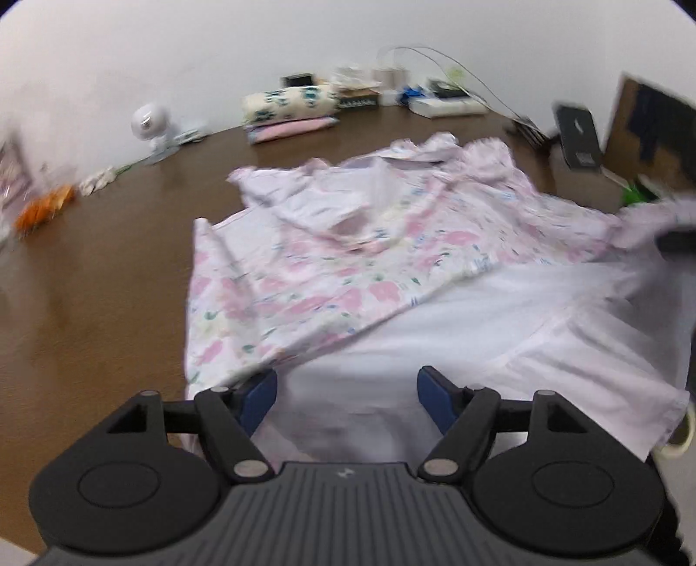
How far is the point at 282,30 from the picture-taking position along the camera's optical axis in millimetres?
542

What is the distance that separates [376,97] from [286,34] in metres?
0.263

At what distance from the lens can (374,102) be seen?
0.619m

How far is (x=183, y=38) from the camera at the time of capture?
0.490 m

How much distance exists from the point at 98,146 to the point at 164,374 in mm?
780

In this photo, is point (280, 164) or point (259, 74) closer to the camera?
point (280, 164)

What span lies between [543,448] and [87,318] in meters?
0.333

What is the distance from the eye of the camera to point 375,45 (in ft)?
1.972

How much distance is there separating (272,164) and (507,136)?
1.269ft

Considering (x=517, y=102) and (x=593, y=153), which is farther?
(x=517, y=102)

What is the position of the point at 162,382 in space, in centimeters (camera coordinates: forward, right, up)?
(17.7, -11.8, -5.7)

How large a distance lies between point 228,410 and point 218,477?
0.029m

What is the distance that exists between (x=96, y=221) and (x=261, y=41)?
518 millimetres

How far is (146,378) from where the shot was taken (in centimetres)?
18.0

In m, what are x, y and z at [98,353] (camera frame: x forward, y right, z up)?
(0.198, -0.197, -0.048)

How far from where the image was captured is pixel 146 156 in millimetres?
636

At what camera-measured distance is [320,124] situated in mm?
525

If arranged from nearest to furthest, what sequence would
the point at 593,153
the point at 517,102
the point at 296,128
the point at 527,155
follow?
the point at 593,153
the point at 527,155
the point at 296,128
the point at 517,102

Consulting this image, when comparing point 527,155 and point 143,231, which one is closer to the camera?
point 143,231

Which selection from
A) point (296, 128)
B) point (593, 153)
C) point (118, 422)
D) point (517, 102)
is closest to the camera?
point (118, 422)

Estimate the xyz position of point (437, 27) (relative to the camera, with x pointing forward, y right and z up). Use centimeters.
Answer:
(57.9, 22.3, 65.4)

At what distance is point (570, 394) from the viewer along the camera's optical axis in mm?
135

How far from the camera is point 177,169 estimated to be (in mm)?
498
